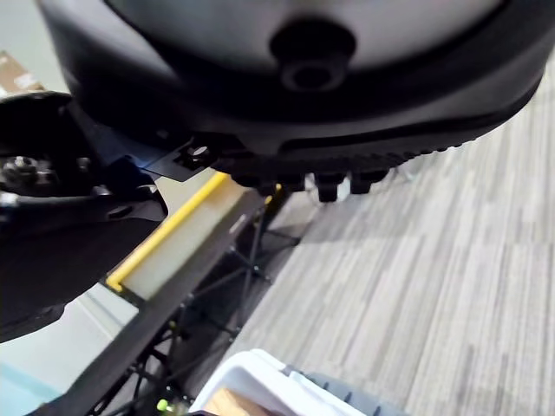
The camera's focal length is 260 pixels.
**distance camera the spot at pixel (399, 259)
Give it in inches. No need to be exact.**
36 in

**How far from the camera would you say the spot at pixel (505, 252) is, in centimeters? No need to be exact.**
69 cm

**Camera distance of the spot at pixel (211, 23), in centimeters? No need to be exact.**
4 cm

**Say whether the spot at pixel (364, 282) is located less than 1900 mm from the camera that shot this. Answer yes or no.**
yes

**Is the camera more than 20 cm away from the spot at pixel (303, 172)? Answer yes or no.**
no

